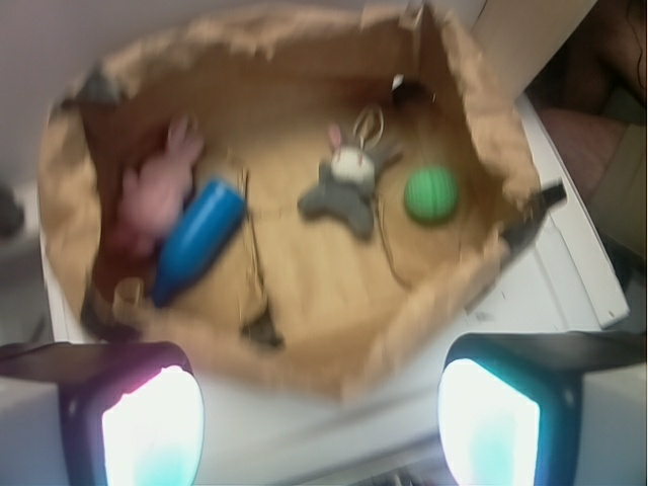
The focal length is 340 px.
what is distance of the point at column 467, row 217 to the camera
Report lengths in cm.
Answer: 25.0 centimetres
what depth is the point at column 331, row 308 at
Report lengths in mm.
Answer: 250 millimetres
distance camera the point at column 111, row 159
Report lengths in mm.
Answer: 223 millimetres
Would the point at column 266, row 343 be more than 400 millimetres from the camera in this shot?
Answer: no
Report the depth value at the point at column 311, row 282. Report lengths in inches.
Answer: 10.1 inches
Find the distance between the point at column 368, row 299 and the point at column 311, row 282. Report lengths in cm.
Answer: 4.4 centimetres
